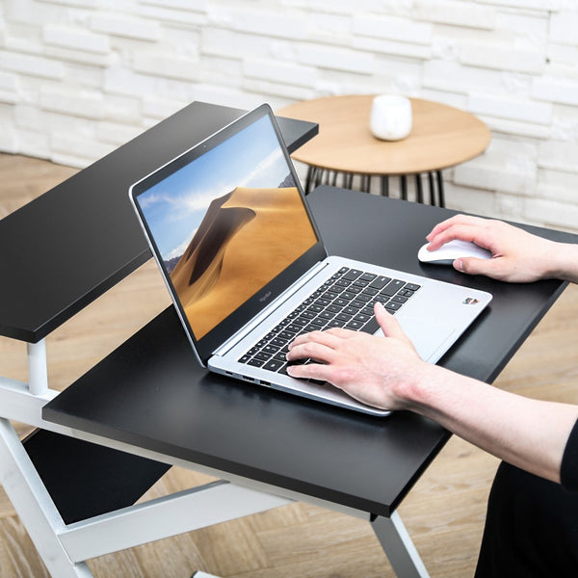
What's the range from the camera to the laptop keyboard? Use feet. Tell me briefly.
About 5.6 feet from the camera.
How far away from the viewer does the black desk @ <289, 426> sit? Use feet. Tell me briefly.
Depth: 5.1 feet.
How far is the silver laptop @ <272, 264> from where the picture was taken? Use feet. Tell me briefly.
5.7 feet, roughly.
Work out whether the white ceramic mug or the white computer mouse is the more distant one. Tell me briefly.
The white ceramic mug, I'd say.
